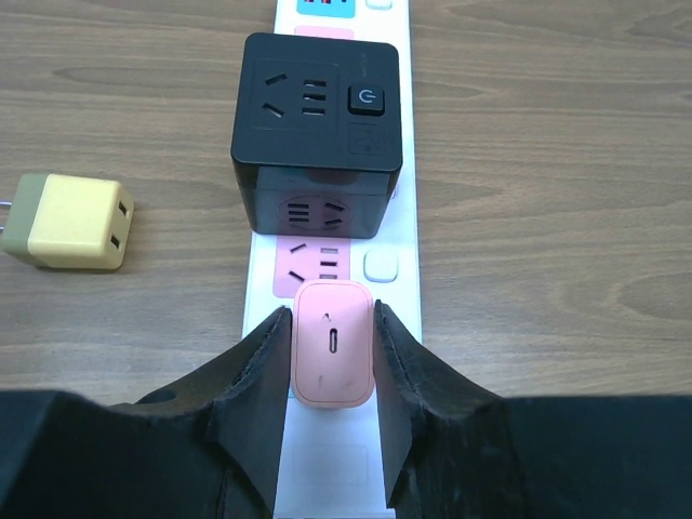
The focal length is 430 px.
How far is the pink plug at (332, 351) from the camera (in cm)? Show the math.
Actual size ≈ 4.1 cm
Opposite edges: (332, 280), (332, 408)
Apparent size = 408 - 280 = 128 px
Depth = focal length · actual size / apparent size = 430 · 4.1 / 128 = 13.8 cm
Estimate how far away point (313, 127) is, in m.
0.132
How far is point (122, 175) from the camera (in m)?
0.220
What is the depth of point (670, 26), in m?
0.280
